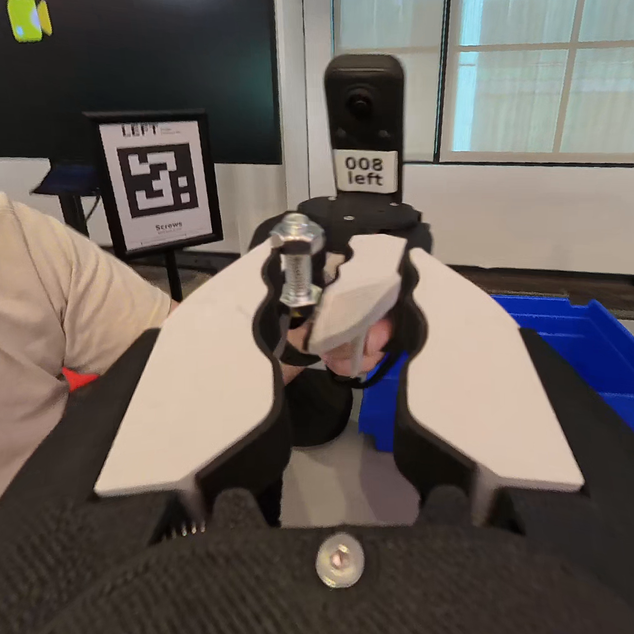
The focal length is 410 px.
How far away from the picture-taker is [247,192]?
2.78 m

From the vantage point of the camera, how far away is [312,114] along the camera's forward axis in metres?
2.71

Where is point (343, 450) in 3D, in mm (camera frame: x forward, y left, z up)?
(461, -31, -139)

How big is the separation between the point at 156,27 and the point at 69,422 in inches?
66.47

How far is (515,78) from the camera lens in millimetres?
2365

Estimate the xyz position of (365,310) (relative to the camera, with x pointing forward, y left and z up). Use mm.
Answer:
(160, -20, 3)

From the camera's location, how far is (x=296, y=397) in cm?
51.6

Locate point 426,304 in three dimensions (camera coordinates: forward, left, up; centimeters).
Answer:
(10.0, -2.7, 0.4)

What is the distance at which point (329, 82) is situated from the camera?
0.700 feet

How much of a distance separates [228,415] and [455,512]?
40 mm

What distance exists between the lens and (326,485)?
42.3 cm

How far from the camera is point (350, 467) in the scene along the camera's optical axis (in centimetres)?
43.9

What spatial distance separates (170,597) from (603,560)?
2.12 inches

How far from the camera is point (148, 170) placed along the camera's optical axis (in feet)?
2.95

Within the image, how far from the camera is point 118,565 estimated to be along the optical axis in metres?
0.06
